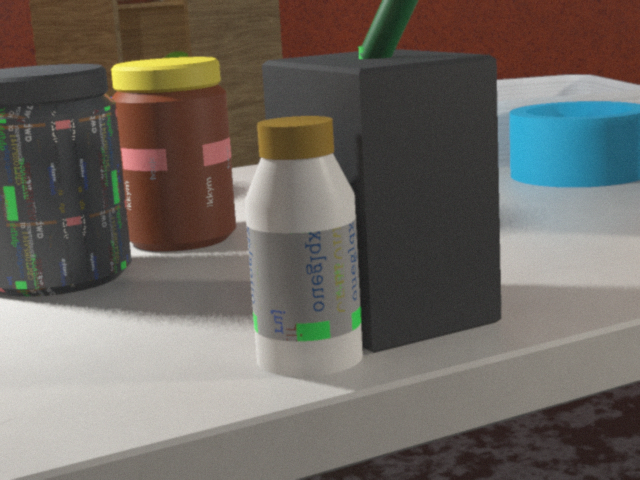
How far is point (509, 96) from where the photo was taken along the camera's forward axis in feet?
3.292

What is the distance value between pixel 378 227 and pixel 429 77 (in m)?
0.065

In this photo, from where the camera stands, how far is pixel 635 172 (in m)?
0.779

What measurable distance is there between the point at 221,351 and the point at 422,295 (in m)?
0.090

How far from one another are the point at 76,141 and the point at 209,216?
0.114 m

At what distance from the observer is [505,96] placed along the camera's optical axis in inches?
39.48

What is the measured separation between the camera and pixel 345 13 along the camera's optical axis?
12.282 ft

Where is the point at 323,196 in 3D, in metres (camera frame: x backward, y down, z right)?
(-0.428, -0.017, 0.001)

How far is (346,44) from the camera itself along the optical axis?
3.768 meters

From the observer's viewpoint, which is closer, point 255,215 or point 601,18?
point 255,215

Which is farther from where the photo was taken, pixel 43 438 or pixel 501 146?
pixel 501 146

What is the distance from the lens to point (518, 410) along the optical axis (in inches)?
18.20

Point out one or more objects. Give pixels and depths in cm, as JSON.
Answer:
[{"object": "jar", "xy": [175, 153], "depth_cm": 63.9}]

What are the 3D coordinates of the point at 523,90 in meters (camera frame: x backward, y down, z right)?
(-1.004, -0.136, 0.185)

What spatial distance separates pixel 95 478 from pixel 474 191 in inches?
7.87

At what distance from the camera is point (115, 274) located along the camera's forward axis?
0.596m

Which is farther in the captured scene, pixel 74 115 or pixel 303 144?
pixel 74 115

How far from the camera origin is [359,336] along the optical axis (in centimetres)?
45.4
